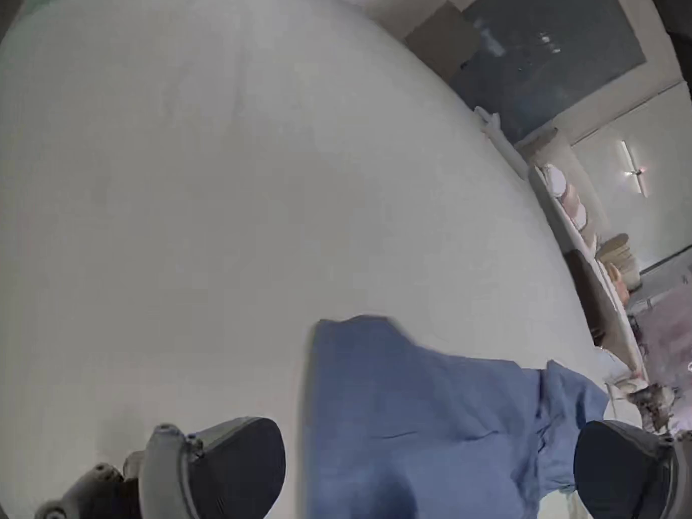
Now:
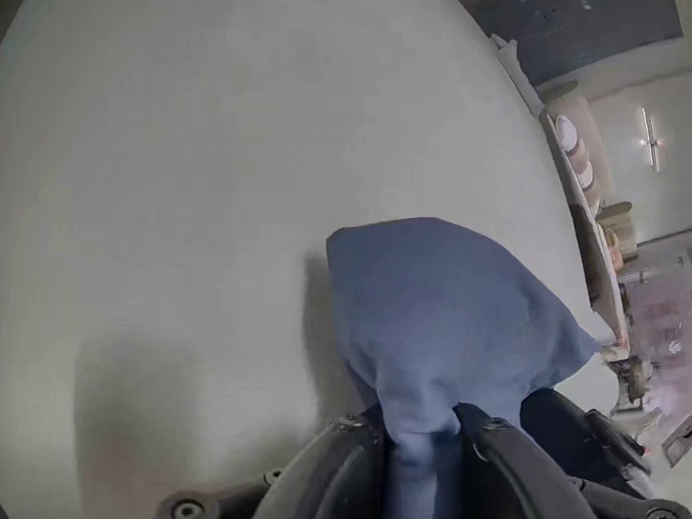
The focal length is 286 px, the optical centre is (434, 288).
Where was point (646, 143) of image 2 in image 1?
[631, 174]
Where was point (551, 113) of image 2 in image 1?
[538, 164]
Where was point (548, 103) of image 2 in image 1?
[534, 156]
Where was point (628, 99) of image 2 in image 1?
[607, 135]
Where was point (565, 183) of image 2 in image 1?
[559, 232]
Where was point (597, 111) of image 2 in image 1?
[580, 153]
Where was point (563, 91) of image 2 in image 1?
[546, 139]
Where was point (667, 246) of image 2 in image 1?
[668, 268]
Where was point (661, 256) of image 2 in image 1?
[664, 279]
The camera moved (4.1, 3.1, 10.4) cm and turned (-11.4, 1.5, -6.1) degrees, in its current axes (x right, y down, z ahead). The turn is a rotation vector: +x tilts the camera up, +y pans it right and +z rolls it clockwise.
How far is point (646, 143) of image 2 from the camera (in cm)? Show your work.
Match in image 1: (631, 174)
Lens distortion: too large to triangulate
Estimated depth ≈ 268.0 cm
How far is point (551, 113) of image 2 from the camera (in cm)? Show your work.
Match in image 1: (538, 164)
Lens distortion: too large to triangulate
Estimated depth ≈ 239.3 cm
